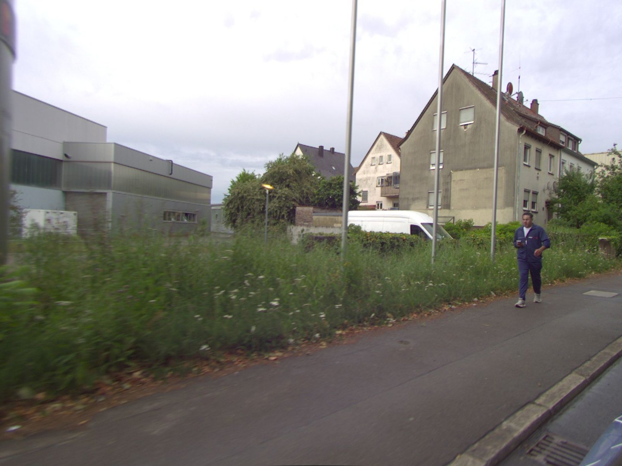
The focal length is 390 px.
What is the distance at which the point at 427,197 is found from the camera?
94.0 feet

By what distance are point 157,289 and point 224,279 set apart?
3.41 ft

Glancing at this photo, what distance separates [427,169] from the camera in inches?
1130

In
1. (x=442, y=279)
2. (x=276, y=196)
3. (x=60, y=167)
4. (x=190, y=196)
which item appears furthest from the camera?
(x=190, y=196)

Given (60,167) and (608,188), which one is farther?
(60,167)

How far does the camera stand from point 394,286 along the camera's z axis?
6852 mm

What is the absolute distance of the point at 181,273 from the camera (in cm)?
538

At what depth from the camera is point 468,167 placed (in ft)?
85.7

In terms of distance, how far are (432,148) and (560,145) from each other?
30.9ft

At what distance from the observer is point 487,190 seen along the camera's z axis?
24985mm

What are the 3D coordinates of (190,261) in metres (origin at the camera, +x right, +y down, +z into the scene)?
(-1.66, 0.37, 5.35)

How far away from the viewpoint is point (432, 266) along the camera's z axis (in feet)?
26.6

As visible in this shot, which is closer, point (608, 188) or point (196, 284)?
point (196, 284)

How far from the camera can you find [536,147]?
83.4ft

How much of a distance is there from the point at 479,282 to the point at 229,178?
49121 millimetres

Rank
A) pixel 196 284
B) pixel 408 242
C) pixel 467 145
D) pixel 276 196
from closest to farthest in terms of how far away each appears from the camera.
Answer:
1. pixel 196 284
2. pixel 408 242
3. pixel 467 145
4. pixel 276 196

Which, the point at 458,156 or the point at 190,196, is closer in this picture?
the point at 458,156

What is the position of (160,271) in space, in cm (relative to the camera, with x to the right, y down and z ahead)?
(-199, 49, 514)

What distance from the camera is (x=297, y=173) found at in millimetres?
36736

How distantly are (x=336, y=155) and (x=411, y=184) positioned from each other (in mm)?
31554

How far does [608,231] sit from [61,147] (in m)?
44.9

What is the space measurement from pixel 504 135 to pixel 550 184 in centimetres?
591

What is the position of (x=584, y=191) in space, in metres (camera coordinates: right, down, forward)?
(16.54, -2.43, 23.04)
